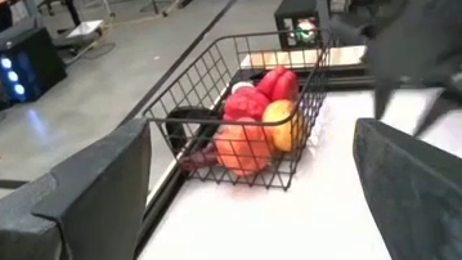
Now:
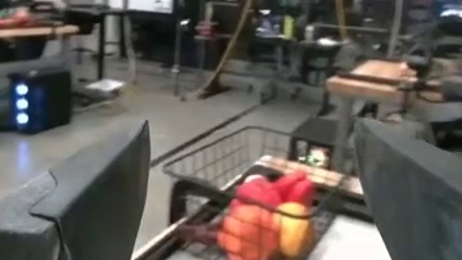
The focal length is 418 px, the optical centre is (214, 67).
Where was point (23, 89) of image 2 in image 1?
[7, 62]
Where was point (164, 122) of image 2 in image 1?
[154, 44]
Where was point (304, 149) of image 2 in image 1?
[291, 26]
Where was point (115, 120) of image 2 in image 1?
[108, 58]
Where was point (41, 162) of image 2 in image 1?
[56, 123]
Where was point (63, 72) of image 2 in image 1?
[39, 31]
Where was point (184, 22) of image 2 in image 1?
out of view
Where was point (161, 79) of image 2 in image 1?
[137, 2]
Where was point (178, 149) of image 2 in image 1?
[176, 65]
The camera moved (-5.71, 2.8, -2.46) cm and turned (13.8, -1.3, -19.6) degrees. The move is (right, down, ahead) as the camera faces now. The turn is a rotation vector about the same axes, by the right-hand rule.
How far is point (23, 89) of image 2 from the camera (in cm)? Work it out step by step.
In image 1: (7, 62)
Lens distortion: small
Corrected for the turn = (7, 62) rotated by (-13.8, 1.3, 19.6) degrees = (14, 93)
Disparity in x = 14 - 23 = -9 px, too small to triangulate
Depth by eye ≈ 314.7 cm
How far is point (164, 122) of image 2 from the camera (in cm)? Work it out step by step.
In image 1: (154, 44)
Lens distortion: small
Corrected for the turn = (154, 44) rotated by (-13.8, 1.3, 19.6) degrees = (157, 126)
Disparity in x = 157 - 164 = -7 px, too small to triangulate
Depth by eye ≈ 363.2 cm
